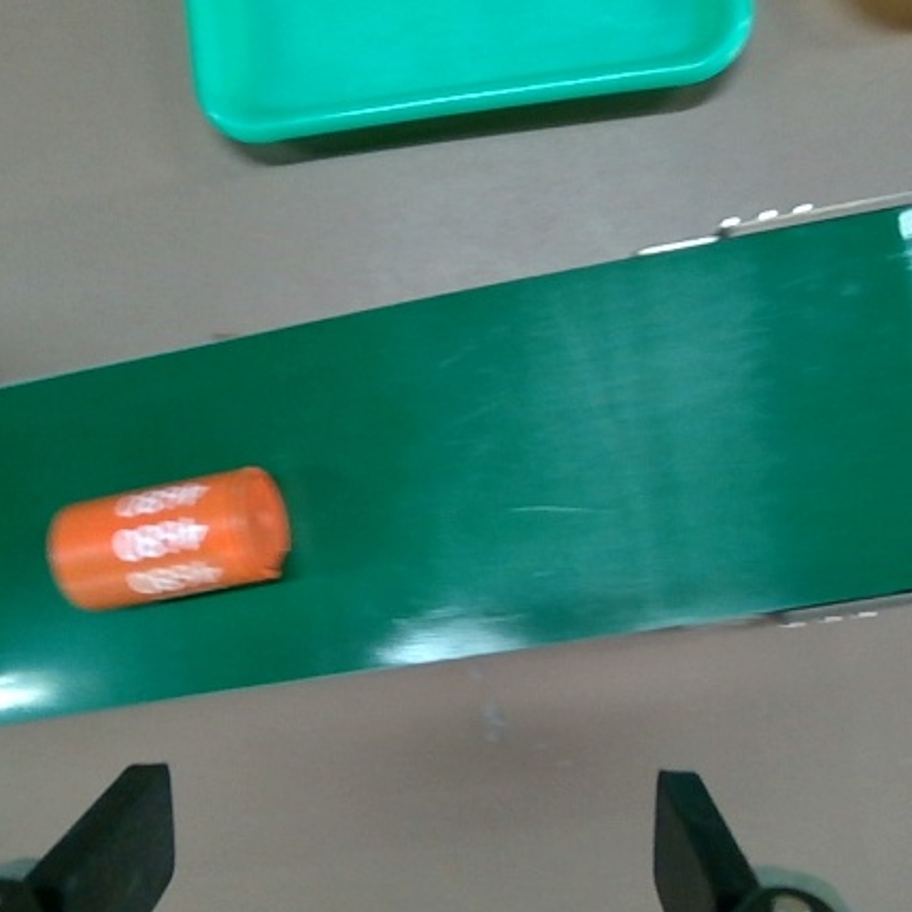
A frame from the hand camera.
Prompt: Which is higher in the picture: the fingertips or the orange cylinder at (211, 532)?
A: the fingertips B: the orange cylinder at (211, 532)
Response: B

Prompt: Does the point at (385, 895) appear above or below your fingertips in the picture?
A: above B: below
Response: B

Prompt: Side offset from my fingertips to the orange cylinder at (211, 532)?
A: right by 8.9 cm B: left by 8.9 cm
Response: B

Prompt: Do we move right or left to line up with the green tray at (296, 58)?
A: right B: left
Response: B

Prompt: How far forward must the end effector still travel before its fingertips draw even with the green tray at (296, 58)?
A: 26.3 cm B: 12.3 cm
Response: A

